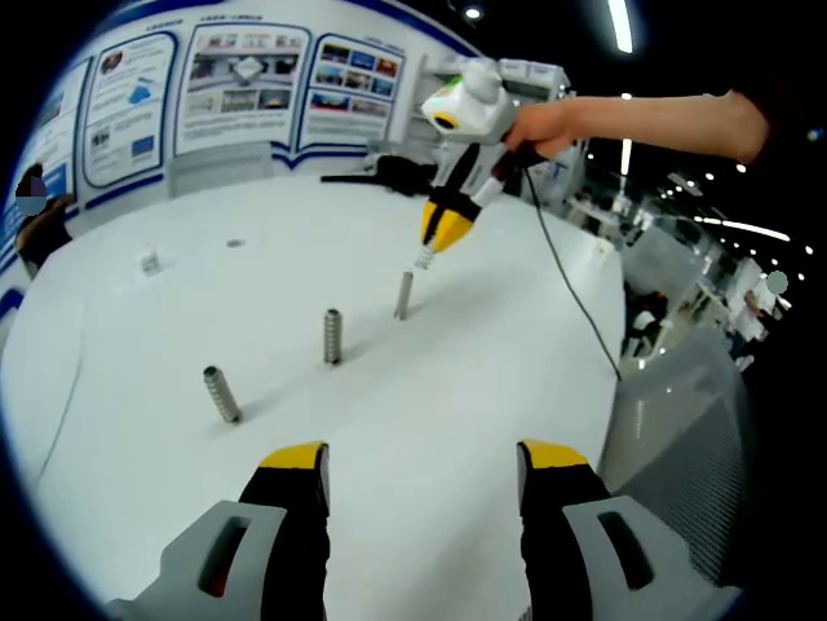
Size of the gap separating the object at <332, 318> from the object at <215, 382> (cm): 9.4 cm
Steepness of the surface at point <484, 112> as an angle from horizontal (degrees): 81 degrees
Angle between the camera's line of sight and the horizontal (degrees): 35 degrees
